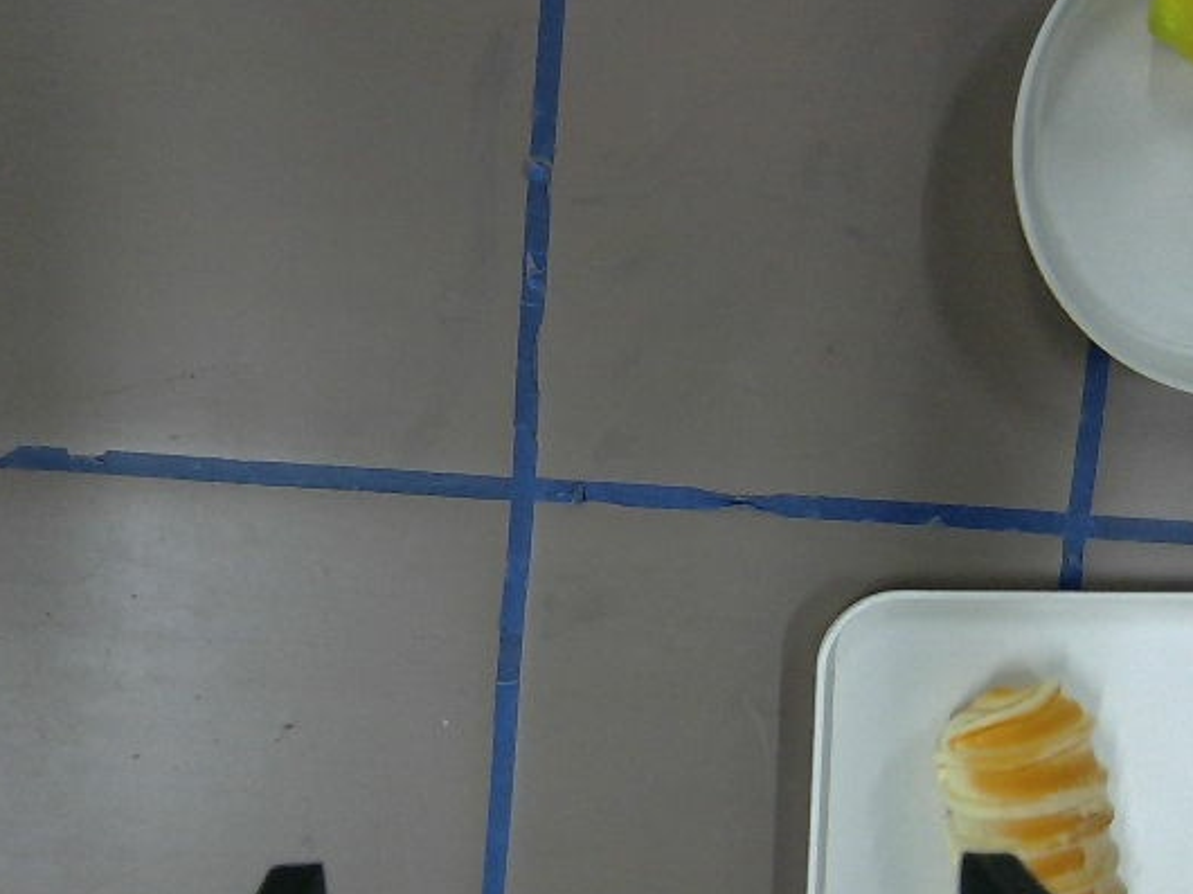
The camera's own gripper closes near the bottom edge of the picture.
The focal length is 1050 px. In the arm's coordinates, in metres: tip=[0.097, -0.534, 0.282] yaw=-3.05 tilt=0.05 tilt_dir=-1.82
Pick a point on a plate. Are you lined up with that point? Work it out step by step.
Plate: pixel (1171, 672)
Where the gripper would land: (577, 598)
Gap right in the picture ≈ 0.259 m
Gap up in the picture ≈ -0.039 m
Picture right, in the arm's axes = (cos(yaw), sin(yaw)) = (cos(-3.05), sin(-3.05)) = (-0.996, -0.091)
Picture up, in the arm's axes = (-sin(yaw), cos(yaw)) = (0.091, -0.996)
Move = gap right × picture right + gap up × picture up = 0.259 × (-0.996, -0.091) + (-0.039) × (0.091, -0.996) = (-0.262, 0.015) m
Target = tip + move = (0.097, -0.534) + (-0.262, 0.015) = (-0.165, -0.519) m
Distance to move = √((-0.262)² + 0.015²) = 0.262 m
Lined up (within 0.02 m)? 0.262 ≥ 0.02, so no
